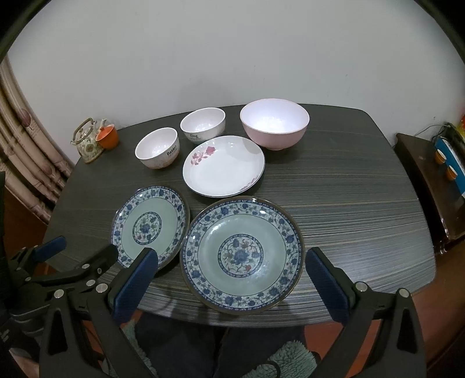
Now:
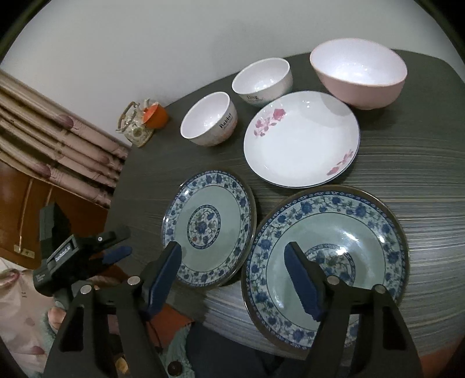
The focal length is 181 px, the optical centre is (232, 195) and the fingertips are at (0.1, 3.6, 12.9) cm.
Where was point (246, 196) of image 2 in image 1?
[182, 203]
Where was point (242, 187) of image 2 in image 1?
[180, 198]
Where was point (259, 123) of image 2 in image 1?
[195, 155]
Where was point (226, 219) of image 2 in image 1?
[166, 222]
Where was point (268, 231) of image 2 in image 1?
[198, 227]
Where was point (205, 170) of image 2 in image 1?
[151, 186]
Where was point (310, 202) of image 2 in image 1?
[227, 207]
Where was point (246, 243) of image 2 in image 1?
[182, 235]
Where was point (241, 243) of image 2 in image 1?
[178, 236]
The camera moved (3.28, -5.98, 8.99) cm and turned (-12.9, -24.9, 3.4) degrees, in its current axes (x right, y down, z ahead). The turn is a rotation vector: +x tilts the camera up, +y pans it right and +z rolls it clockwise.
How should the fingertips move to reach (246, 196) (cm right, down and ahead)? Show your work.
In image 1: (182, 203)
Lens distortion: small
With the camera's turn undone = (182, 203) rotated by (12.9, 24.9, -3.4) degrees = (262, 162)
Parallax in y = 162 − 196 = -34 px
Pixels from centre = 162 − 195 = -33 px
Depth = (focal length × move down − pixels from centre × move ahead) ÷ parallax = (181 × (-5.98) − (-33) × 8.99) ÷ (-34) = (-1082.38 − (-296.67)) ÷ (-34) = -785.71 ÷ (-34) = 23.1 cm
Right of the camera = (x − centre x) × depth ÷ focal length = (246 − 232) × 23.1 ÷ 181 = 1.8 cm
Down from the camera = (y − centre y) × depth ÷ focal length = (196 − 195) × 23.1 ÷ 181 = 0.1 cm
Offset = (right, down, depth) − fingertips = (1.8, 0.1, 23.1) − (0.1, 3.6, 12.9) = (1.7, -3.5, 10.2) cm
Would the fingertips close on that exact spot? no
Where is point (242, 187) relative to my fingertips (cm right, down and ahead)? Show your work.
In image 1: (180, 198)
Lens distortion: small
With the camera's turn undone = (180, 198) rotated by (12.9, 24.9, -3.4) degrees = (259, 157)
Parallax in y = 157 − 187 = -30 px
Pixels from centre = 157 − 195 = -38 px
Depth = (focal length × move down − pixels from centre × move ahead) ÷ parallax = (181 × (-5.98) − (-38) × 8.99) ÷ (-30) = (-1082.38 − (-341.62)) ÷ (-30) = -740.76 ÷ (-30) = 24.7 cm
Right of the camera = (x − centre x) × depth ÷ focal length = (242 − 232) × 24.7 ÷ 181 = 1.4 cm
Down from the camera = (y − centre y) × depth ÷ focal length = (187 − 195) × 24.7 ÷ 181 = -1.1 cm
Offset = (right, down, depth) − fingertips = (1.4, -1.1, 24.7) − (0.1, 3.6, 12.9) = (1.3, -4.7, 11.8) cm
Would the fingertips close on that exact spot? no
